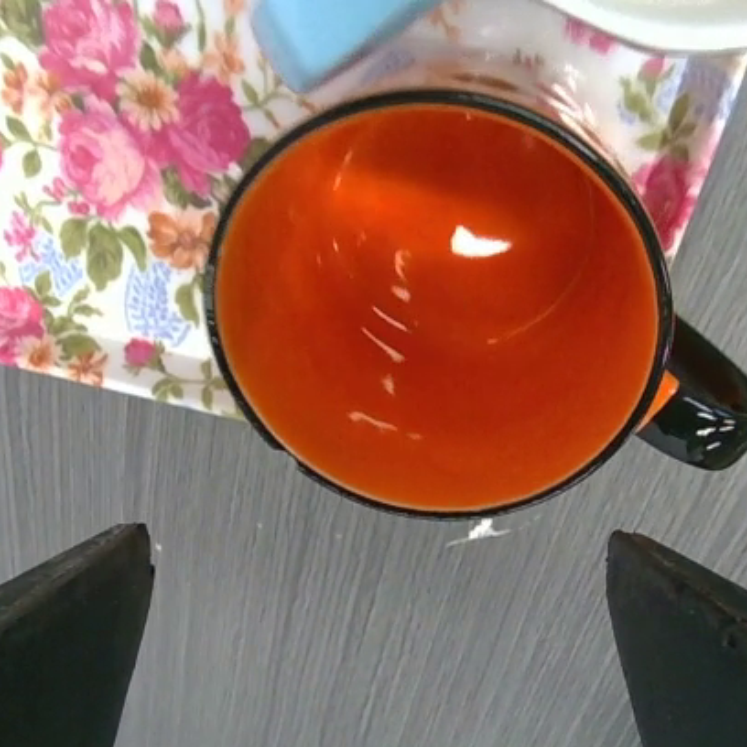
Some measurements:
Is the width of the orange mug seen at [451, 339] above 0.14 m? (yes/no)
No
Range to the orange mug seen at [451, 339] in m?
Approximately 0.227 m
